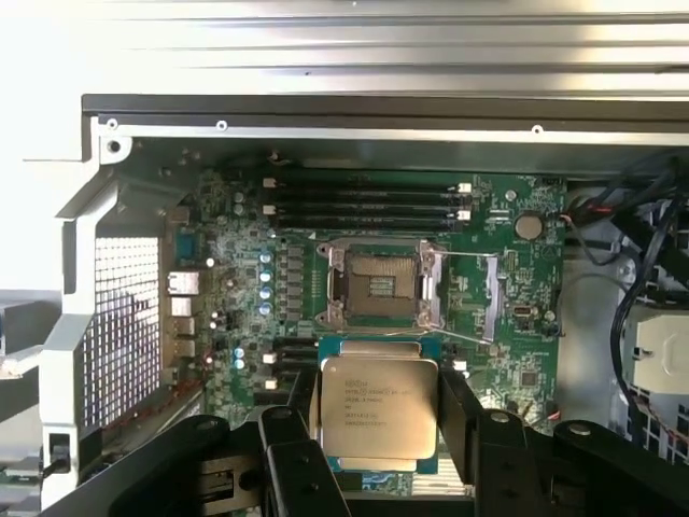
Prompt: Okay, pixel column 397, row 423 versus pixel column 149, row 401: which one's closer to the camera?
Response: Pixel column 397, row 423

Prompt: At what distance from the camera does pixel column 422, row 323 appear?
Response: 34.1 cm

Prompt: how far away is pixel column 345, row 182 from the camera in this shot
Response: 34.0 cm

Prompt: Is the camera more than 60 cm away from pixel column 431, row 179? Return a boolean.
Response: False

Prompt: How much distance separates the camera from pixel column 472, row 180?
Response: 33.8 cm

Prompt: i need the depth for pixel column 245, row 386
Response: 35.4 cm

Prompt: What is the direct line distance between pixel column 245, row 386 and pixel column 345, row 182?
Response: 18.7 cm

